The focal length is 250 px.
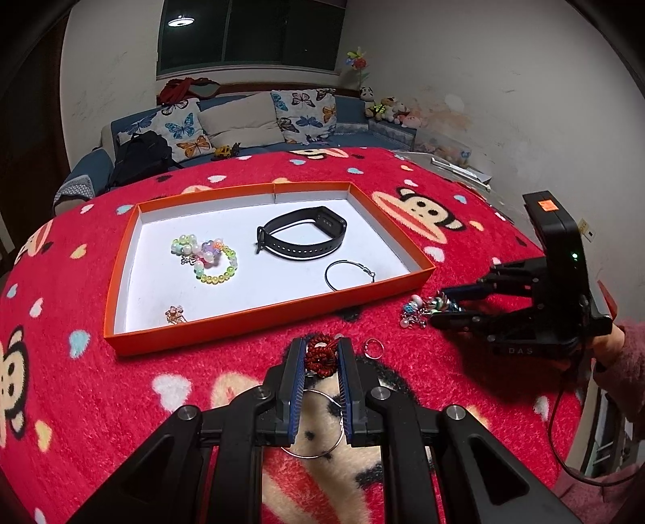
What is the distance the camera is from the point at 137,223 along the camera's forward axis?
0.226 m

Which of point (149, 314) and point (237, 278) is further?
point (237, 278)

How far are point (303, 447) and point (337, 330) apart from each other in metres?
0.096

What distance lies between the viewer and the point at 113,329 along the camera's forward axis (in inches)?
5.27

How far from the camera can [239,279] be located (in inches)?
8.51

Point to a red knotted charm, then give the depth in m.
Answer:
(321, 358), 0.122 m

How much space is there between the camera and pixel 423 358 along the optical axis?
0.613ft

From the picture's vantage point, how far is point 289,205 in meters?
0.318

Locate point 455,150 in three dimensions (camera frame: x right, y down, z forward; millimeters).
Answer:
(1045, -1025, 1563)

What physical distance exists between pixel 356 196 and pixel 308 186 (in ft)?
0.231

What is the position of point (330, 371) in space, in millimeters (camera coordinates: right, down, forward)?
(4, 47, 122)

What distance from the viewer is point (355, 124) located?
201.5 centimetres

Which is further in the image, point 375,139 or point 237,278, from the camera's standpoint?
point 375,139

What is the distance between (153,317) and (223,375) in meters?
0.081

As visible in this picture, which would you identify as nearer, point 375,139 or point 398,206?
point 398,206

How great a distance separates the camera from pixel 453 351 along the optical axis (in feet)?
0.642

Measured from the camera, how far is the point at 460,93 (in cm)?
138.3

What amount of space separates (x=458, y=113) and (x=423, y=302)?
216.1 centimetres

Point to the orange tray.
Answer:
(258, 319)
